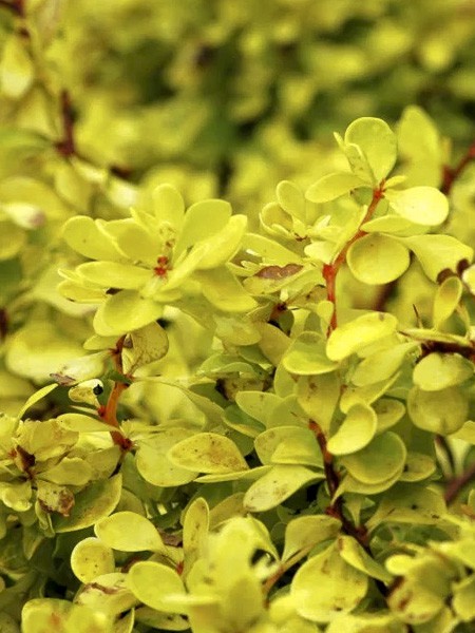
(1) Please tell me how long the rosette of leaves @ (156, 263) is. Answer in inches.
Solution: Maybe 1.5 inches.
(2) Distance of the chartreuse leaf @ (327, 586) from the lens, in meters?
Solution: It's roughly 0.351 meters from the lens.
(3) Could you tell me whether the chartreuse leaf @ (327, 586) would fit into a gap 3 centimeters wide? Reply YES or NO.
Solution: YES.
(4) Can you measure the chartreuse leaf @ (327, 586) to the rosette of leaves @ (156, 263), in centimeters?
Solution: I'd say 7.7 centimeters.
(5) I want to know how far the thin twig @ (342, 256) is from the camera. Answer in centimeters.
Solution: I'd estimate 37.6 centimeters.
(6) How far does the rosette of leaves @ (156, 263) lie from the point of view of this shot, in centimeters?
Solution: Around 37.0 centimeters.
